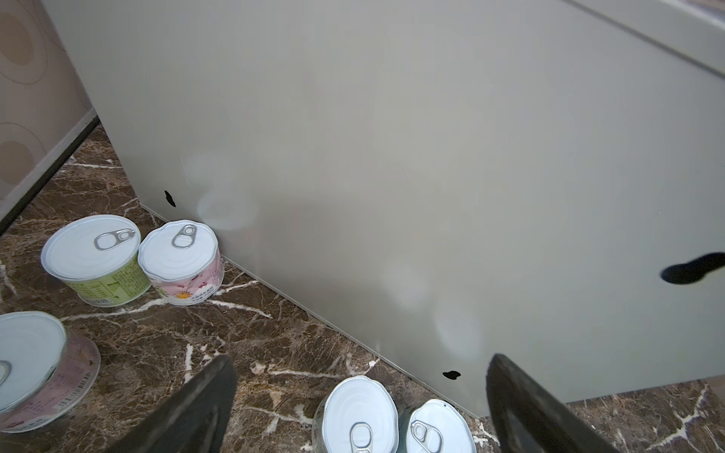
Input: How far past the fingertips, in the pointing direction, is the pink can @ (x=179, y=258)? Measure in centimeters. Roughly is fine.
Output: 18 centimeters.
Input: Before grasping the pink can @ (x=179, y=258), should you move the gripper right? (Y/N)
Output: N.
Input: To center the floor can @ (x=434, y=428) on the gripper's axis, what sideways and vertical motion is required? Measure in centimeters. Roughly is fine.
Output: 8 centimeters right and 19 centimeters down.
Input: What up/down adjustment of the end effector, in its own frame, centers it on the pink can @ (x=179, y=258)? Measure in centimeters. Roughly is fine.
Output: 7 centimeters down.
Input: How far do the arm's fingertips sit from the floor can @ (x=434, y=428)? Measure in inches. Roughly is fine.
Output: 9 inches.
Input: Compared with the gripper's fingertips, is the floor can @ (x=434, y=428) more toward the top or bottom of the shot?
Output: Bottom.
